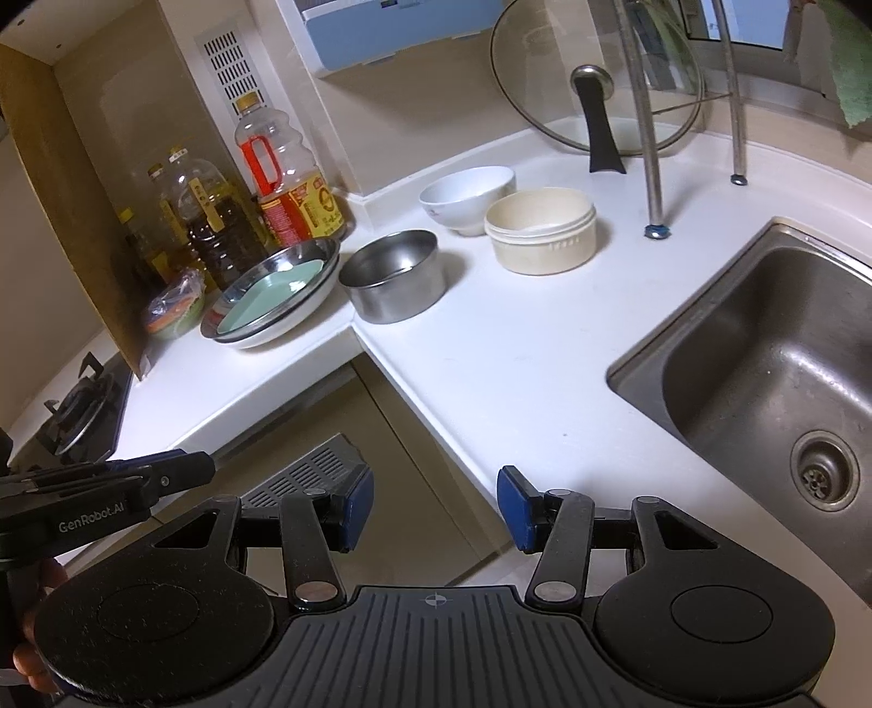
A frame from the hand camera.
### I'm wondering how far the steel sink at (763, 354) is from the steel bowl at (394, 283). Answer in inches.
The distance is about 19.7 inches.

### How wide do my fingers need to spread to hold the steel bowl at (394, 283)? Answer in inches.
Around 4.0 inches, I'd say.

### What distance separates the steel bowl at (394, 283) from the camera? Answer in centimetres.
It's about 38.4 centimetres away.

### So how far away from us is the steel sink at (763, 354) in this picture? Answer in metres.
Roughly 0.426 metres from the viewpoint.

